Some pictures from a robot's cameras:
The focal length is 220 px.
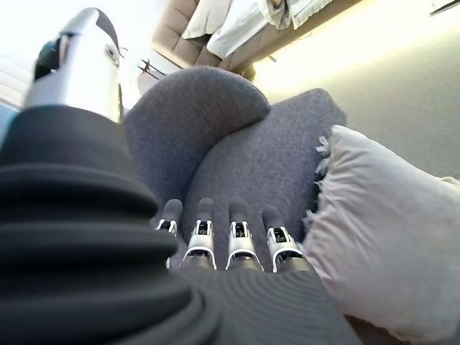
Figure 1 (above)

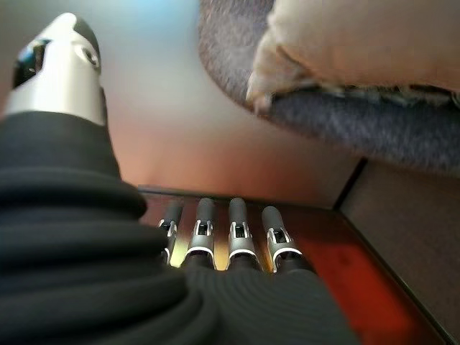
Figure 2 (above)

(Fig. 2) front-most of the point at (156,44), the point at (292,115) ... the point at (292,115)
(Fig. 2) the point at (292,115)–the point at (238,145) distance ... 50.5 cm
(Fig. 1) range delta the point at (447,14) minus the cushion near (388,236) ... 36.8 cm
